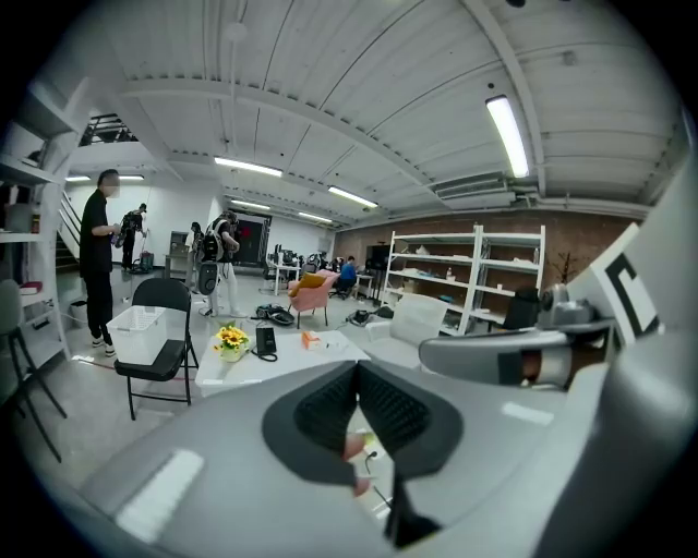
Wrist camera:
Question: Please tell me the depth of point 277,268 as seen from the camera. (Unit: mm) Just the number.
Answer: 3693

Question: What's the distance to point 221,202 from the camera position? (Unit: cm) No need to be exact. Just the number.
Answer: 414

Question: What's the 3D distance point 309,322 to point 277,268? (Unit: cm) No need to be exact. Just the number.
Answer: 181

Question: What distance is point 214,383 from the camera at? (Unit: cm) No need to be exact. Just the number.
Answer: 53

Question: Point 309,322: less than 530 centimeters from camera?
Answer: Yes

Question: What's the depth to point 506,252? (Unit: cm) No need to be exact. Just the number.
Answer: 231

